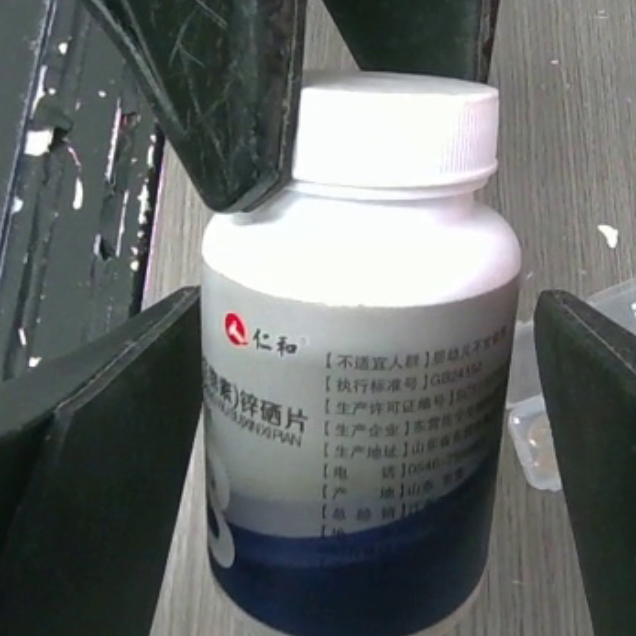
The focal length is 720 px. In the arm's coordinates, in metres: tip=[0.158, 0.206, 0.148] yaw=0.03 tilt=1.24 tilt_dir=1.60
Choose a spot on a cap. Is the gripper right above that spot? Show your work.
Cap: at (374, 129)
Spot straight below the gripper: (371, 305)
Error right in the picture ≈ 0.001 m
Error up in the picture ≈ 0.006 m
Picture right, in the arm's axes = (cos(yaw), sin(yaw)) = (cos(0.03), sin(0.03)) = (1.000, 0.030)
Picture up, in the arm's axes = (-sin(yaw), cos(yaw)) = (-0.030, 1.000)
Move = error right × picture right + error up × picture up = 0.001 × (1.000, 0.030) + 0.006 × (-0.030, 1.000) = (0.001, 0.006) m
New position = tip + move = (0.158, 0.206) + (0.001, 0.006) = (0.159, 0.212) m
Length of the move = √(0.001² + 0.006²) = 0.006 m
Lined up (within 0.02 m)? 0.006 < 0.02, so yes
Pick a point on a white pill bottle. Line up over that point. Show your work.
White pill bottle: at (361, 294)
Spot straight below the gripper: (371, 305)
Error right in the picture ≈ 0.000 m
Error up in the picture ≈ -0.013 m
Picture right, in the arm's axes = (cos(yaw), sin(yaw)) = (cos(0.03), sin(0.03)) = (1.000, 0.030)
Picture up, in the arm's axes = (-sin(yaw), cos(yaw)) = (-0.030, 1.000)
Move = error right × picture right + error up × picture up = 0.000 × (1.000, 0.030) + (-0.013) × (-0.030, 1.000) = (0.000, -0.013) m
New position = tip + move = (0.158, 0.206) + (0.000, -0.013) = (0.158, 0.193) m
Length of the move = √(0.000² + (-0.013)²) = 0.013 m
Lined up to begin with (within 0.02 m)? 0.013 < 0.02, so yes
